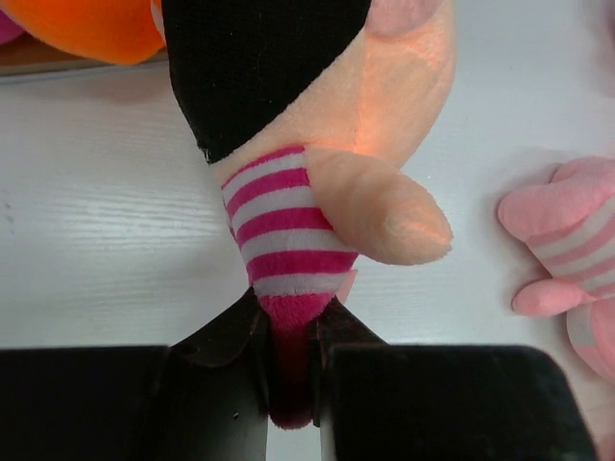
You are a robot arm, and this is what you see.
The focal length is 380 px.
<question>Which is closest to the camera between pixel x=345, y=18 and pixel x=99, y=157? Answer in JSON.</question>
<answer>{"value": "pixel x=345, y=18"}</answer>
<question>Is pixel x=201, y=350 at less than 10 centimeters from the camera? Answer in JSON.</question>
<answer>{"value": true}</answer>
<question>Hey, which is nearer the camera, pixel x=239, y=186 or pixel x=177, y=217? Answer in JSON.</question>
<answer>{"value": "pixel x=239, y=186"}</answer>
